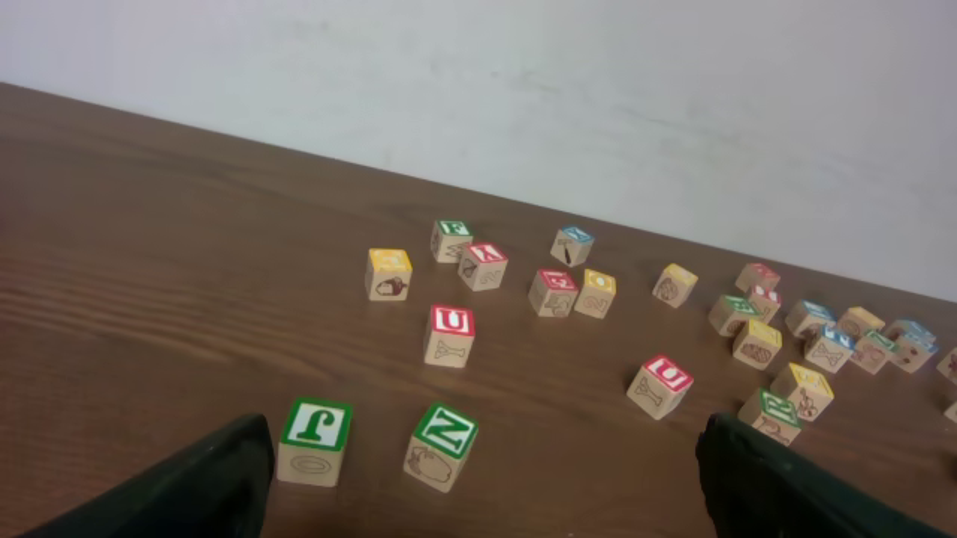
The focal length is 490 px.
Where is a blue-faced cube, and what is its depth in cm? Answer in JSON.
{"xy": [573, 244], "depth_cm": 50.4}
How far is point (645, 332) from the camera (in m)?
0.446
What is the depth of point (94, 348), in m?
0.282
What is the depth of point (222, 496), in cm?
7.9
